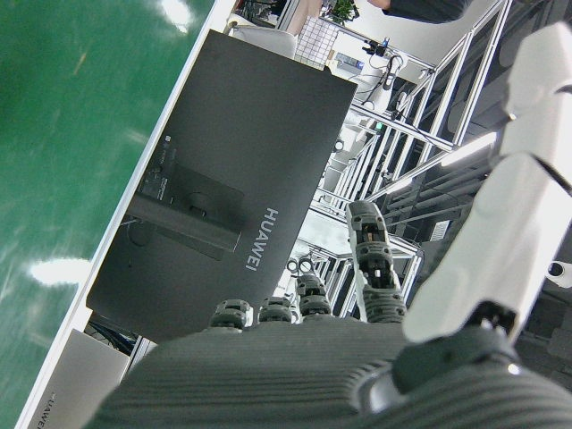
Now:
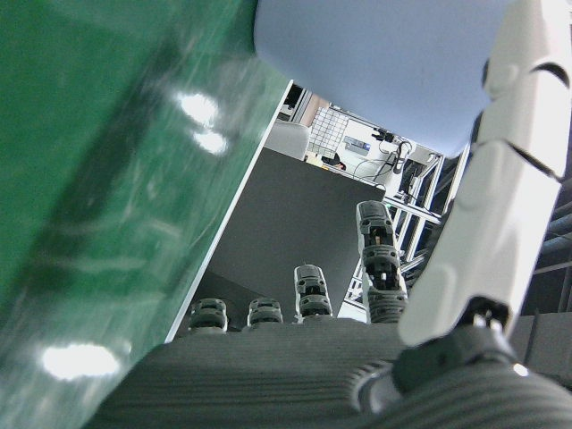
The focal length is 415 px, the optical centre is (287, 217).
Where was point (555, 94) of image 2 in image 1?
out of view
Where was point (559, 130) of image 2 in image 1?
out of view
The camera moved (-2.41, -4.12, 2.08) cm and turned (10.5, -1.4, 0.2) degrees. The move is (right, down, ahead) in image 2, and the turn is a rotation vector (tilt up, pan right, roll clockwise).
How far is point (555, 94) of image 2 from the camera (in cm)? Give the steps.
In image 1: out of view, so can't triangulate
Depth ≈ 7.2 cm
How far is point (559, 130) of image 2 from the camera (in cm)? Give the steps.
In image 1: out of view, so can't triangulate
Depth ≈ 7.2 cm
